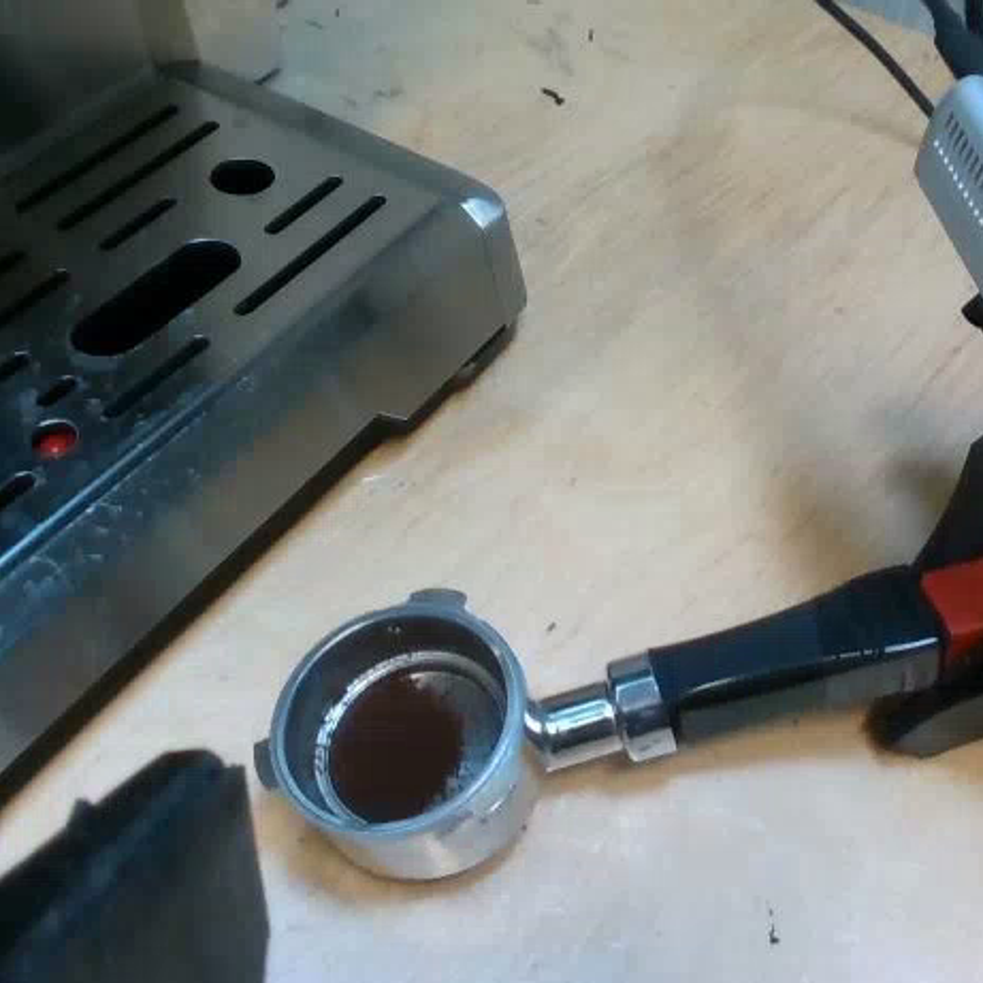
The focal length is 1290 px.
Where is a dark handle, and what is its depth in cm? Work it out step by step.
Position in the image: (864, 640)
Edges: (662, 698), (938, 618)
Size in pixels = √((938 − 662)² + (698 − 618)²) = 287 px
Physical size ≈ 7.0 cm
Distance = focal length × physical size / size in pixels = 1290 × 7.0 / 287 = 31.5 cm
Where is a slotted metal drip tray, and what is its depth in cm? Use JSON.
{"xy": [224, 282], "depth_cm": 36.1}
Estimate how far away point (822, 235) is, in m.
0.502
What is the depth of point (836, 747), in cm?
34.9
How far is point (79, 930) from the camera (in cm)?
8.6
